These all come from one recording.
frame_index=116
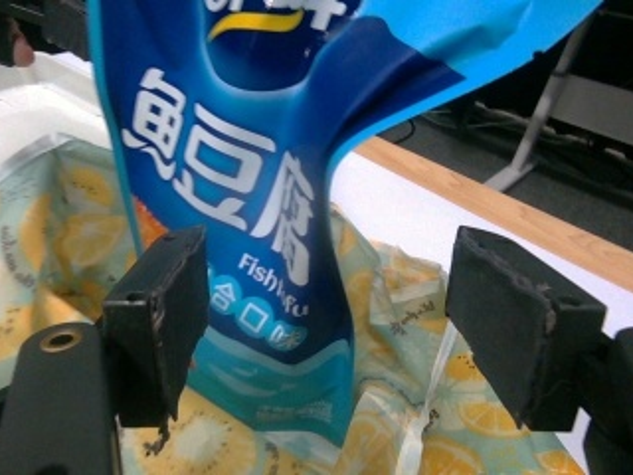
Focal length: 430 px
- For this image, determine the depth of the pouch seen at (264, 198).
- About 151 mm
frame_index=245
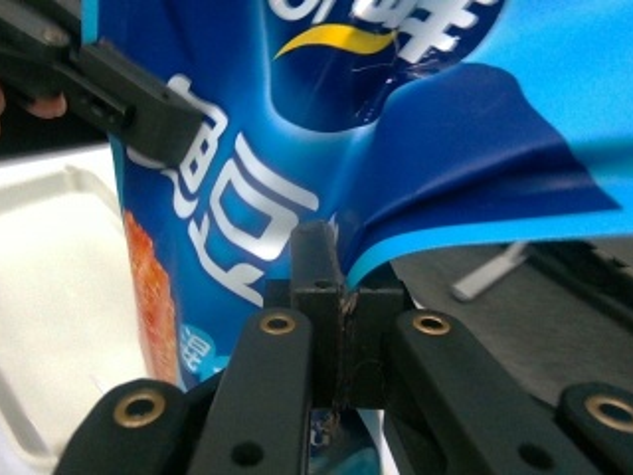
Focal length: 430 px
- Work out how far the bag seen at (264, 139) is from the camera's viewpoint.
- About 109 mm
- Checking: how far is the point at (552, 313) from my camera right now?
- About 1594 mm
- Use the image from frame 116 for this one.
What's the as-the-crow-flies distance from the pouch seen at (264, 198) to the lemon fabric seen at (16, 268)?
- About 115 mm
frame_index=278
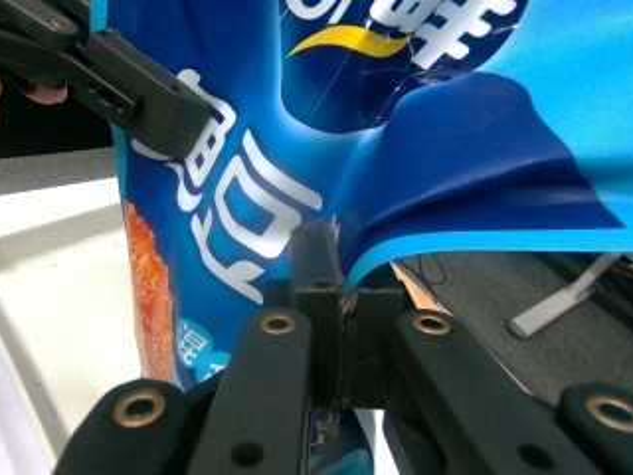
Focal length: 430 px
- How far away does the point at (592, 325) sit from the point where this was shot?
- About 1574 mm
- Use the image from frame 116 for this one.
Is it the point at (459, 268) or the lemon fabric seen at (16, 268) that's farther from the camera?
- The lemon fabric seen at (16, 268)
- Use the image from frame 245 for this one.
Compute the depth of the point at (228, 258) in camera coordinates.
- About 132 mm
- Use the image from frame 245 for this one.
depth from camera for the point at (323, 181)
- About 109 mm
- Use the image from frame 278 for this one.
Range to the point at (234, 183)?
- About 117 mm
